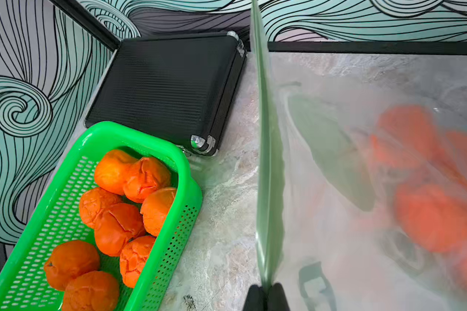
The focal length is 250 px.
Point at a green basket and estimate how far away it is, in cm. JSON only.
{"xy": [192, 185], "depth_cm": 35.0}
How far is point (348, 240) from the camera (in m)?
0.317
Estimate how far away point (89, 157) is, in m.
0.418
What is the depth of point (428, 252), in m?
0.284
